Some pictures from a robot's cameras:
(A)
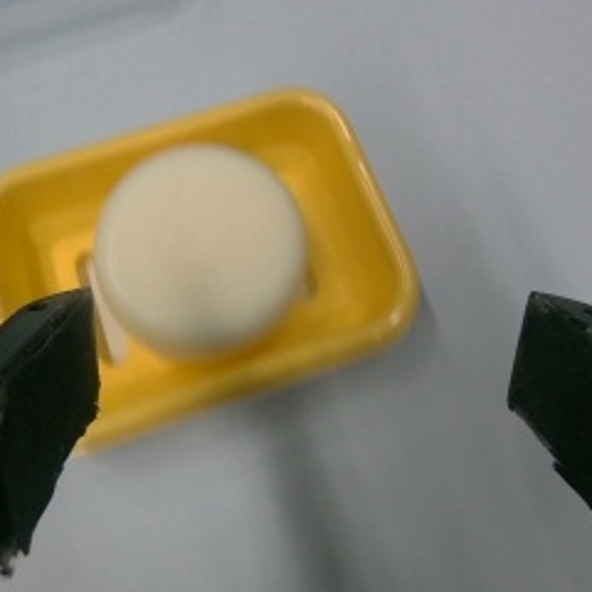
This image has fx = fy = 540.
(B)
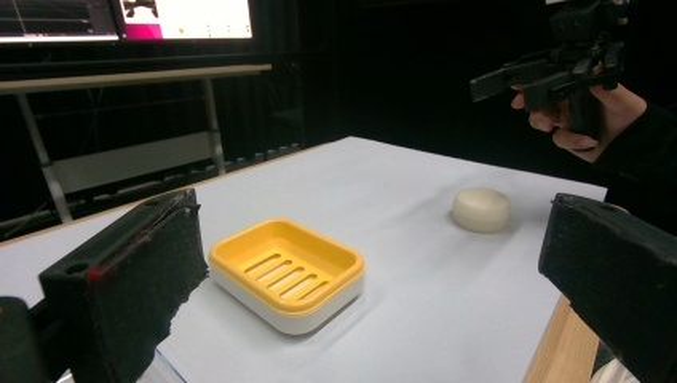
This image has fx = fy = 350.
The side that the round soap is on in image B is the right.
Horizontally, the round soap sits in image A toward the left.
